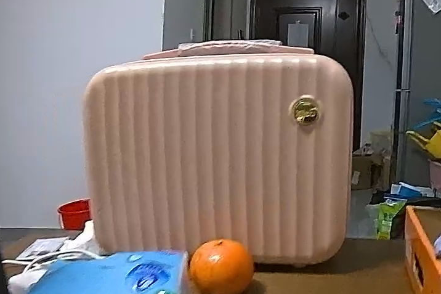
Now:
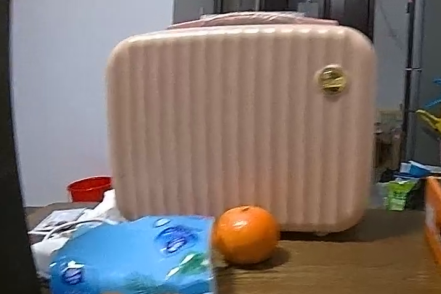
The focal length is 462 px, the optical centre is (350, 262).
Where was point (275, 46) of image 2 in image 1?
[248, 77]
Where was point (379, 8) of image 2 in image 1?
[369, 28]
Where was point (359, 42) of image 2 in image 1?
[333, 71]
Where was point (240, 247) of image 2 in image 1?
[214, 282]
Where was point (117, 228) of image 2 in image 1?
[92, 264]
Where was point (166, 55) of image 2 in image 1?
[141, 87]
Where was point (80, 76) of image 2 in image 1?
[71, 97]
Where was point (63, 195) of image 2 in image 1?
[54, 217]
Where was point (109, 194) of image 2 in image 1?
[89, 224]
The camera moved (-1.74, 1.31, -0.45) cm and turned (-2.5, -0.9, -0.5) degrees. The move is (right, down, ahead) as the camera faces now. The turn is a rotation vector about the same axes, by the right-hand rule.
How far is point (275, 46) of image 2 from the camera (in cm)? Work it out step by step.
In image 1: (248, 77)
Lens distortion: too large to triangulate
Estimated depth ≈ 43.4 cm
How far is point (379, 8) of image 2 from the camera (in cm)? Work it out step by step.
In image 1: (369, 28)
Lens distortion: too large to triangulate
Estimated depth ≈ 423.1 cm
